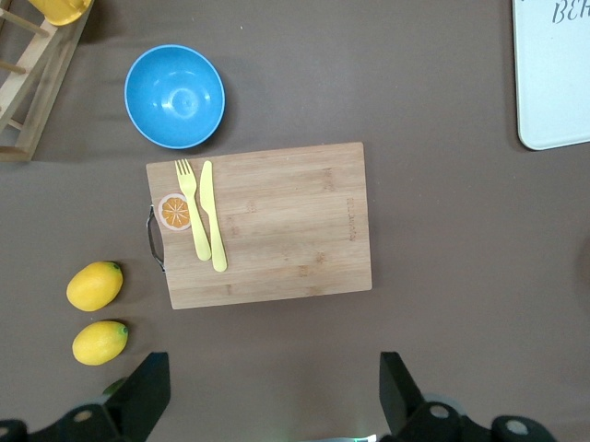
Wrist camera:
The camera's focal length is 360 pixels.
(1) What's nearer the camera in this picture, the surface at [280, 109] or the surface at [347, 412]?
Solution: surface at [280, 109]
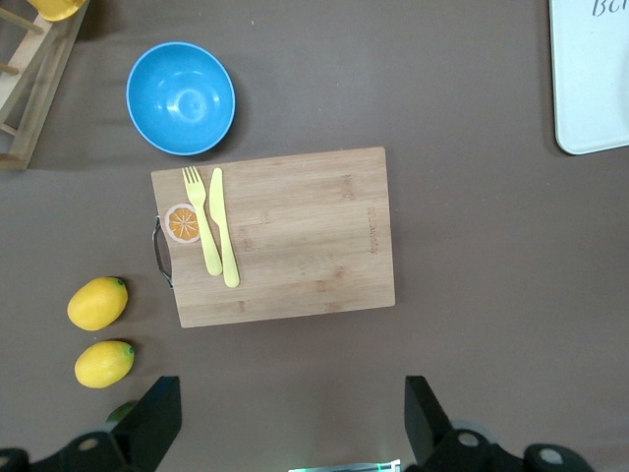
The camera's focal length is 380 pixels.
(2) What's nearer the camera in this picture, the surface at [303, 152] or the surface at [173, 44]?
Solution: surface at [173, 44]
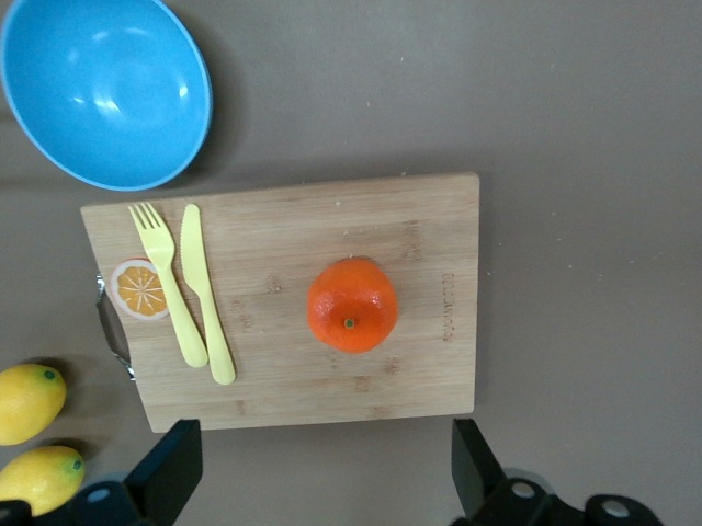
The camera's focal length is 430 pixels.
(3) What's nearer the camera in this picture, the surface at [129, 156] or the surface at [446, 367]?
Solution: surface at [129, 156]
